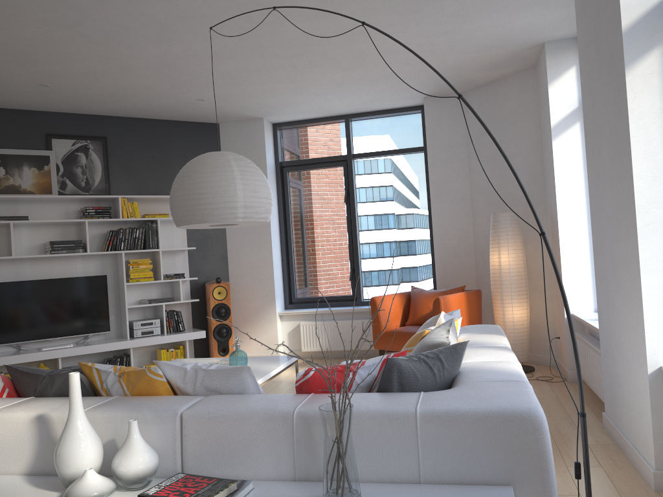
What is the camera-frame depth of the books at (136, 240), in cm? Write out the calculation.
Opposite edges: (137, 228), (137, 249)
True size across the line of sight: about 23.3 cm
Apparent size = 249 - 228 = 21 px
Focal length: about 570 px
Depth = focal length * true size / apparent size = 570 * 23.3 / 21 = 632.4 cm
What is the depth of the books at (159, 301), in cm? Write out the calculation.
Opposite edges: (140, 302), (174, 299)
True size across the line of sight: about 39.3 cm
Apparent size = sqrt((174 - 140)^2 + (302 - 299)^2) = 34 px
Depth = focal length * true size / apparent size = 570 * 39.3 / 34 = 658.9 cm
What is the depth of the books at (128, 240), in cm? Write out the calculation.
Opposite edges: (128, 227), (128, 250)
True size across the line of sight: about 24.7 cm
Apparent size = 250 - 227 = 23 px
Depth = focal length * true size / apparent size = 570 * 24.7 / 23 = 612.1 cm
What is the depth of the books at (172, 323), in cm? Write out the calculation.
Opposite edges: (170, 310), (173, 332)
True size across the line of sight: about 25.8 cm
Apparent size = sqrt((173 - 170)^2 + (332 - 310)^2) = 22 px
Depth = focal length * true size / apparent size = 570 * 25.8 / 22 = 668.5 cm
